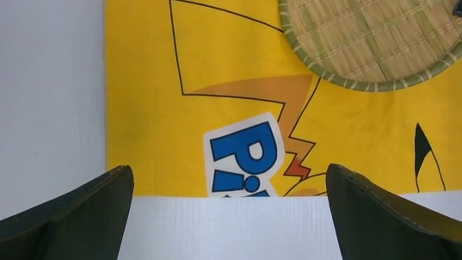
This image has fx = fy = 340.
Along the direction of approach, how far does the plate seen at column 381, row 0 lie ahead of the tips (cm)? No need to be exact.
~24 cm.
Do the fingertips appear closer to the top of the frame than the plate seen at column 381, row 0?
No.
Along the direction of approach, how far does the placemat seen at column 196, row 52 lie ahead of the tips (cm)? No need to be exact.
~19 cm.
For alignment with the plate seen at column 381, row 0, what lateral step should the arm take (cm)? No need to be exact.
Right by 16 cm.
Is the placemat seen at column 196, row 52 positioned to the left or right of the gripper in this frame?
Left.
